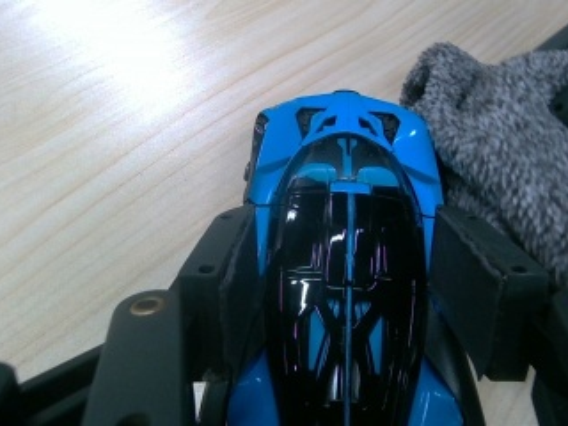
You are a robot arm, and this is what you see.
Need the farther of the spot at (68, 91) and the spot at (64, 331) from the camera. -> the spot at (68, 91)
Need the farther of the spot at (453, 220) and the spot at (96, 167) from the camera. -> the spot at (96, 167)
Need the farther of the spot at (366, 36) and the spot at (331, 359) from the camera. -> the spot at (366, 36)
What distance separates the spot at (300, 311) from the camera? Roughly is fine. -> 8 cm
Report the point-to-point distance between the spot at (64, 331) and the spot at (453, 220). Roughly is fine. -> 12 cm
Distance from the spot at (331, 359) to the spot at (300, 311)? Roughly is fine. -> 1 cm
